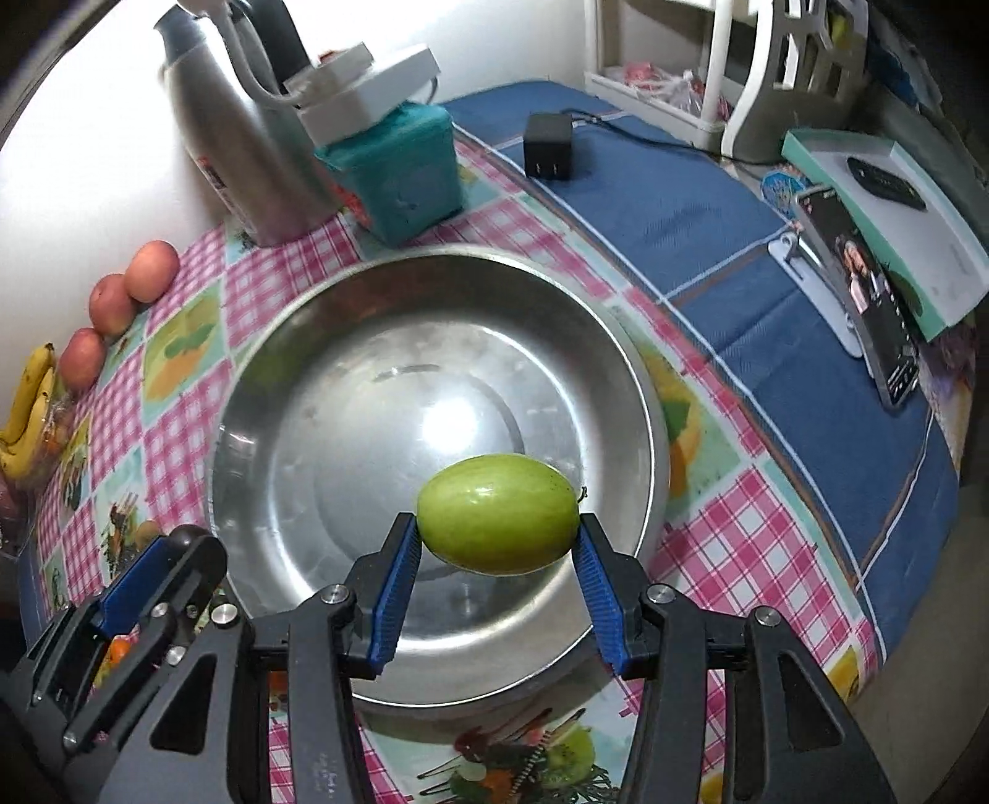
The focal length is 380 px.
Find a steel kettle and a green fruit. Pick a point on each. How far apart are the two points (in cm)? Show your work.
Steel kettle: pixel (252, 152), depth ≈ 18.9 cm
Green fruit: pixel (492, 514), depth ≈ 10.2 cm
Difference across the image ≈ 29.7 cm
Depth difference = 18.9 - 10.2 = 8.7 cm
Straight-line distance = sqrt(difference across the image^2 + depth difference^2) = sqrt(29.7^2 + 8.7^2) = 30.9 cm
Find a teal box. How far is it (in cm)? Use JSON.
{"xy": [396, 177], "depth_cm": 19.4}
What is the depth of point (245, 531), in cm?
17.0
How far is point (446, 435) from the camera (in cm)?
19.3
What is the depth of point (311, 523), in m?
0.185
